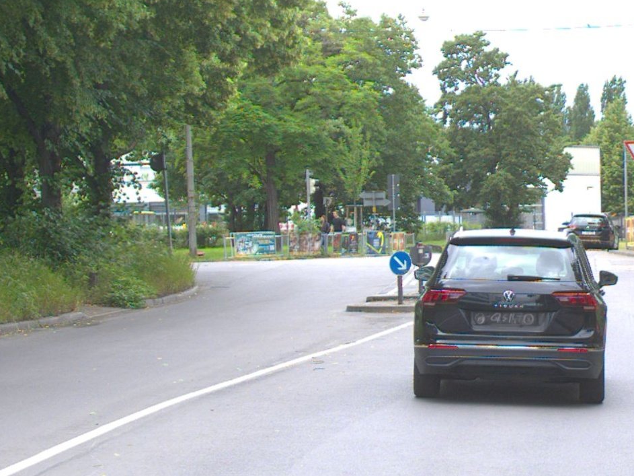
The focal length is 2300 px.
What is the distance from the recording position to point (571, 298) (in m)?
20.5

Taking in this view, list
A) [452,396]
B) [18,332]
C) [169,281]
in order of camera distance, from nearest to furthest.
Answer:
[452,396], [18,332], [169,281]

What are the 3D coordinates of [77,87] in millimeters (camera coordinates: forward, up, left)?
(44919, 2884, 4630)

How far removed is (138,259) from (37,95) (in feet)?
12.8

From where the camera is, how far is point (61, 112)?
5281 centimetres

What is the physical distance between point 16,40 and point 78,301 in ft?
14.1

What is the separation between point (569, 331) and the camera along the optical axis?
805 inches

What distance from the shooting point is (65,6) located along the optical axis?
4188cm

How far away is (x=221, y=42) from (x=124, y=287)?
9748 millimetres

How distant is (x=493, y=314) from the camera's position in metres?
20.6

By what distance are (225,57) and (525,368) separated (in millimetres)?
35780

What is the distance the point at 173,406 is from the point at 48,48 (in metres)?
19.1

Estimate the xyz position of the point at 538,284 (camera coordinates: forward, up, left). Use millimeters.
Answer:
(20502, -414, -1978)

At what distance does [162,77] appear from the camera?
49.2 meters

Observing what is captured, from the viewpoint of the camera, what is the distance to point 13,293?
3482 cm

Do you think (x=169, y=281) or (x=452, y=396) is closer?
(x=452, y=396)

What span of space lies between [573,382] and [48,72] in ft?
82.1

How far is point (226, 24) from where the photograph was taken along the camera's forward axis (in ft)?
164

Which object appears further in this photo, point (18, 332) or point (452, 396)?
point (18, 332)

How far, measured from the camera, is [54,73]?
44.0m

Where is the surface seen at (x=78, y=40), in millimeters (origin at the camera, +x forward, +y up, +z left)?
(38556, 3245, 3960)

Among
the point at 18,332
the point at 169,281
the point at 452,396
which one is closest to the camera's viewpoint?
the point at 452,396
